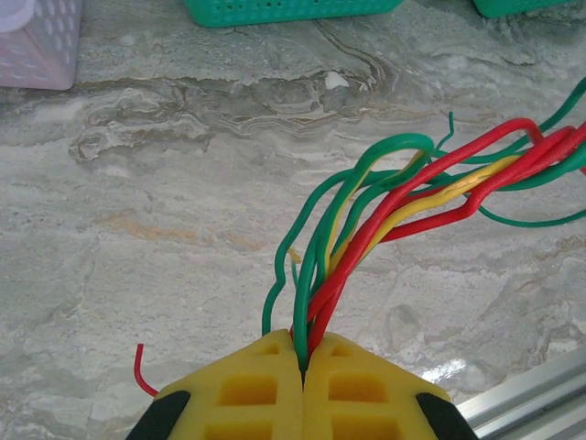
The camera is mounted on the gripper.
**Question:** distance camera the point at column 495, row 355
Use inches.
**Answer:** 11.6 in.

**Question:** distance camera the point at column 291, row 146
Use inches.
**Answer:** 11.9 in.

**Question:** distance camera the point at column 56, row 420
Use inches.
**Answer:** 9.0 in.

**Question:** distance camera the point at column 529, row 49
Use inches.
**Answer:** 14.9 in.

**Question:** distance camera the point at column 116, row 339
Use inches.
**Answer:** 9.7 in.

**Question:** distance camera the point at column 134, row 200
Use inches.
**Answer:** 10.6 in.

